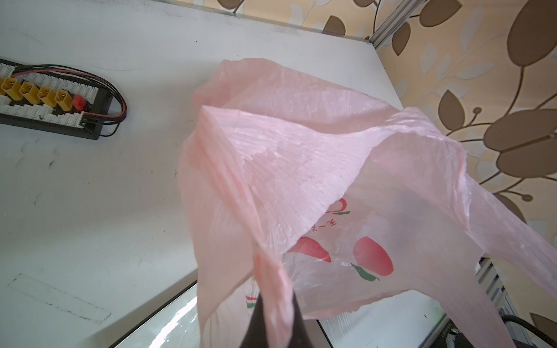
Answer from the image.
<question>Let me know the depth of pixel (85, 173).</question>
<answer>Pixel (85, 173) sits about 23.2 cm away.</answer>
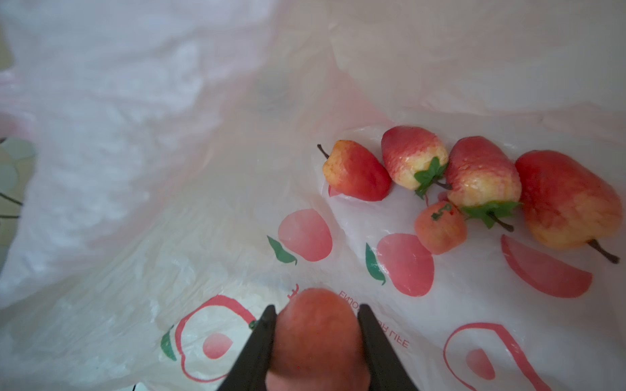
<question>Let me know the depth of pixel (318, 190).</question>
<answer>Pixel (318, 190) sits about 27.5 cm away.</answer>
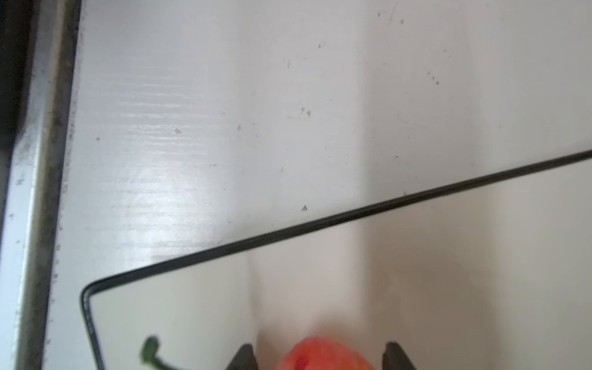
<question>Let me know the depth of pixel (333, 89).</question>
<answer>Pixel (333, 89) sits about 13.6 cm away.</answer>
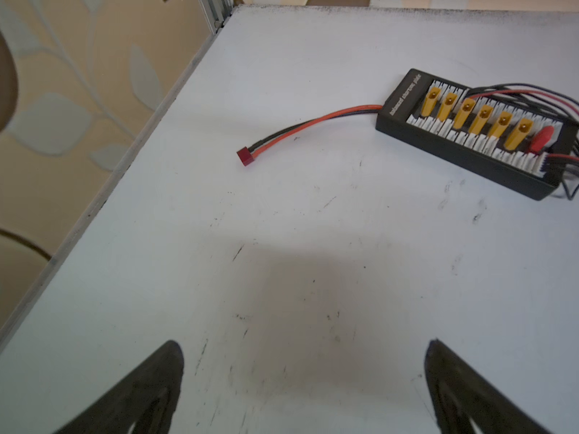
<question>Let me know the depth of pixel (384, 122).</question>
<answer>Pixel (384, 122) sits about 21.1 cm away.</answer>
